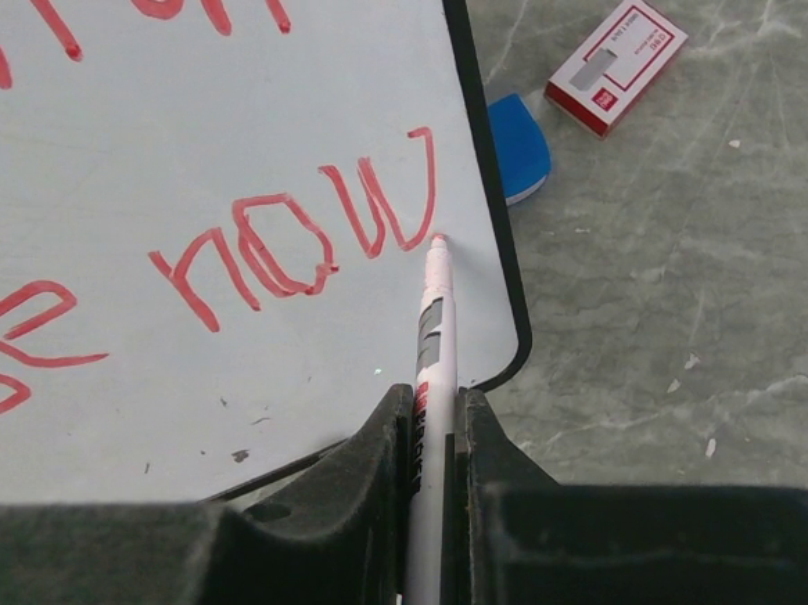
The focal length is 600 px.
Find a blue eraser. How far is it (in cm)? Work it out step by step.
Pixel: (521, 148)
Edges: (509, 94), (531, 193)
Span in the image = sqrt((531 - 509)^2 + (193 - 94)^2) = 101 px
Real span: about 4.7 cm
Distance from the camera = focal length * real span / span in the image = 600 * 4.7 / 101 = 27.9 cm
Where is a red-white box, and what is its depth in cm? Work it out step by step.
Pixel: (599, 82)
Edges: (586, 39), (645, 90)
Span in the image = sqrt((645 - 586)^2 + (90 - 39)^2) = 78 px
Real span: about 3.8 cm
Distance from the camera = focal length * real span / span in the image = 600 * 3.8 / 78 = 29.2 cm
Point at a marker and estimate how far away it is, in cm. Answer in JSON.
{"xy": [427, 598], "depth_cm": 9.5}
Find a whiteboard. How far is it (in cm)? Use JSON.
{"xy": [97, 370], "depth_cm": 17.9}
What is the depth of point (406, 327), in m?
0.21
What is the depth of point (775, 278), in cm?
28.9
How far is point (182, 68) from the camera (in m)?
0.14
